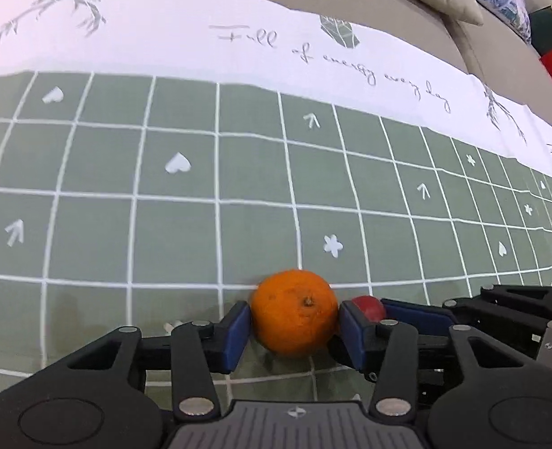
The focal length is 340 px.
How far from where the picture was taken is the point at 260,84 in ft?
0.797

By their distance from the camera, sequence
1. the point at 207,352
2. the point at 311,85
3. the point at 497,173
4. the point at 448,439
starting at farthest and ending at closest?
the point at 497,173, the point at 311,85, the point at 207,352, the point at 448,439

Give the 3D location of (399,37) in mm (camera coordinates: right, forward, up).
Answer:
(157, 368, 246)

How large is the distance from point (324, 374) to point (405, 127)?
0.741ft

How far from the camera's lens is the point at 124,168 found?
0.180 m

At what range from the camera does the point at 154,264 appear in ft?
0.543

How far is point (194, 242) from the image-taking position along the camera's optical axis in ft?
0.583

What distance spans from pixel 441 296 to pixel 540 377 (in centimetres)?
17.9

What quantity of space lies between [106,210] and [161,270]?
0.151 ft

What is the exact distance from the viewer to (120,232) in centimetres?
16.6

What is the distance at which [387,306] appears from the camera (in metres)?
0.175

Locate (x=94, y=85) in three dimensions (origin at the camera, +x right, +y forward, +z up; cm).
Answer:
(-12.7, 19.4, 9.6)

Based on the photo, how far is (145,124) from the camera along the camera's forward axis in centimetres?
19.6

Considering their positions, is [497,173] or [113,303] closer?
[113,303]

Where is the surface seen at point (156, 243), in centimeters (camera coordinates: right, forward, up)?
(-6.4, 17.0, -1.0)

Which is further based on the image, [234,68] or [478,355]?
[234,68]

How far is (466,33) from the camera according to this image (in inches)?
19.73

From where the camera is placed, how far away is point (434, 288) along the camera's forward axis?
0.221 metres

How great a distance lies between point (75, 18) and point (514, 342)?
1.272 feet

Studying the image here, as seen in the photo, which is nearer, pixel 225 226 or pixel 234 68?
pixel 225 226

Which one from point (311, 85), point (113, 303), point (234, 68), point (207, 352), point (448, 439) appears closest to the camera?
point (448, 439)

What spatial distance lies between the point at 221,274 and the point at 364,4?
401 mm

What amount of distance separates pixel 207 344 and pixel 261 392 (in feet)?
0.243
